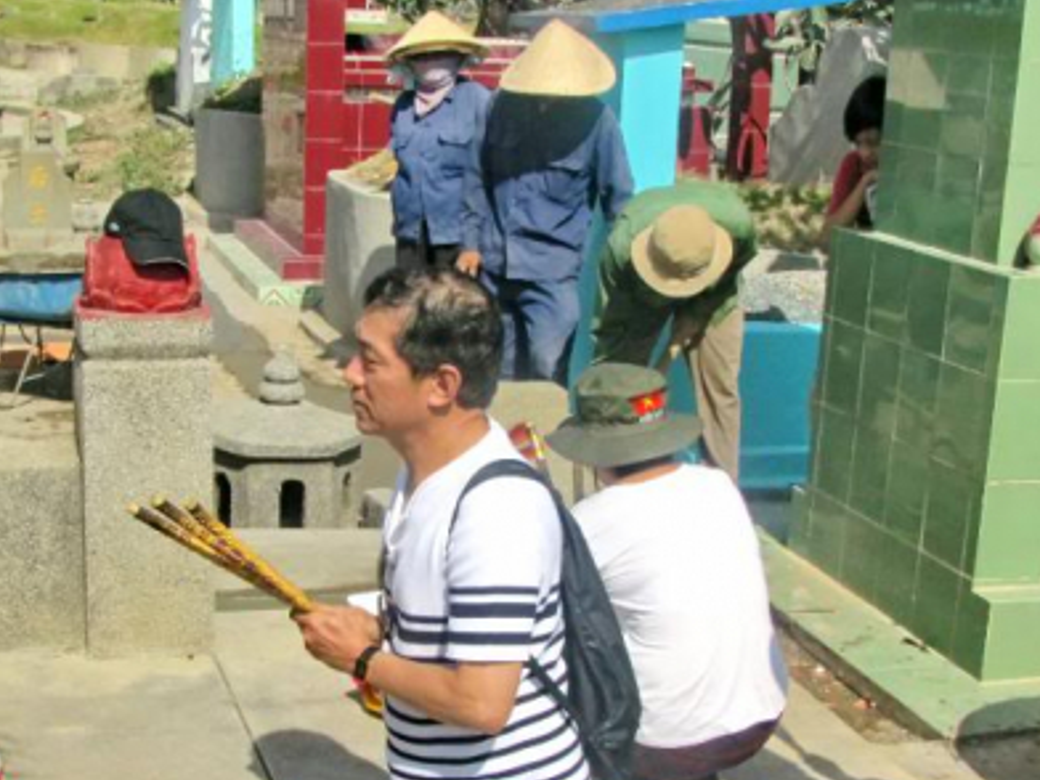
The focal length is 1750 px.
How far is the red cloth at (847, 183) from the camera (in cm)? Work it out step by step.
Edge pixels: (858, 151), (827, 218)
Real size ≈ 30.8 cm
Apparent size = √((858 − 827)² + (218 − 151)²) = 74 px
Distance from the camera = focal length × real size ÷ apparent size = 1750 × 30.8 ÷ 74 = 728.4 cm
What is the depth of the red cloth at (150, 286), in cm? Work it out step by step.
Edge pixels: (82, 276), (200, 277)
Real size ≈ 35.0 cm
Apparent size = √((200 − 82)² + (277 − 276)²) = 118 px
Distance from the camera = focal length × real size ÷ apparent size = 1750 × 35.0 ÷ 118 = 519.1 cm
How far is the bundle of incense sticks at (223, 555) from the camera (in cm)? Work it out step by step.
Edge pixels: (142, 504), (312, 607)
Real size ≈ 40.5 cm
Apparent size = √((312 − 142)² + (607 − 504)²) = 199 px
Distance from the camera = focal length × real size ÷ apparent size = 1750 × 40.5 ÷ 199 = 356.2 cm
